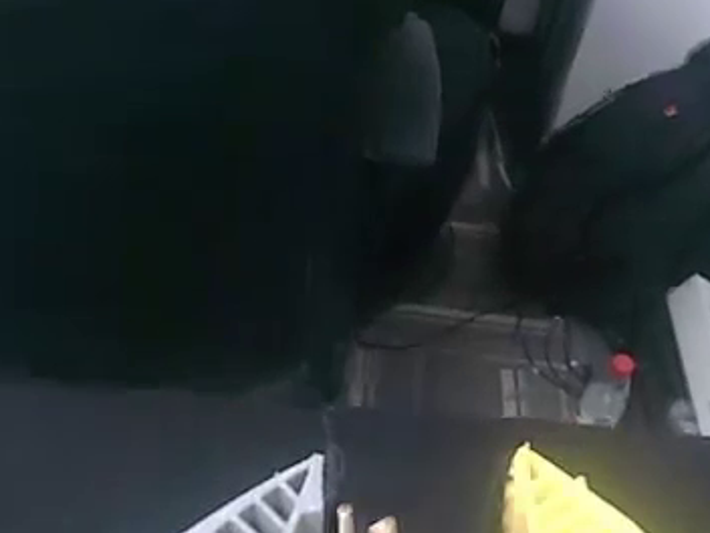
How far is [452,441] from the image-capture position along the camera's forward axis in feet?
1.590

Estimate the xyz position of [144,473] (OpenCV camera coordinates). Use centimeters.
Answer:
(-10.1, 10.0, 44.9)

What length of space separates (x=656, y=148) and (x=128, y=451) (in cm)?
92.7

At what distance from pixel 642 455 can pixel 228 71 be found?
0.365 meters

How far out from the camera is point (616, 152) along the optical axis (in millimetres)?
1233

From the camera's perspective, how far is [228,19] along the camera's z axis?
602 millimetres

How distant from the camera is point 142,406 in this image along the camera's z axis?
0.481m

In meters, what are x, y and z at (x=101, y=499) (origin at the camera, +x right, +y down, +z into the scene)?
(-0.118, 0.109, 0.437)

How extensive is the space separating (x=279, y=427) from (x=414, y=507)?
8.2 cm

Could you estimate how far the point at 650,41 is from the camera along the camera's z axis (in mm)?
1410

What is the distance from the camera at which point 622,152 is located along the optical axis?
1227 mm

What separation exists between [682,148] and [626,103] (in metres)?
0.109

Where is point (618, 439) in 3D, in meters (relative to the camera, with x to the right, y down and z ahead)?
(0.144, 0.094, 0.490)

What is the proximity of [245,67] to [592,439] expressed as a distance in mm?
335

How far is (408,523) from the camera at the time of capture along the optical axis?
17.55 inches

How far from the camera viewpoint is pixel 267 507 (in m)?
0.110

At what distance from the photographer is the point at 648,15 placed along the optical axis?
1418mm
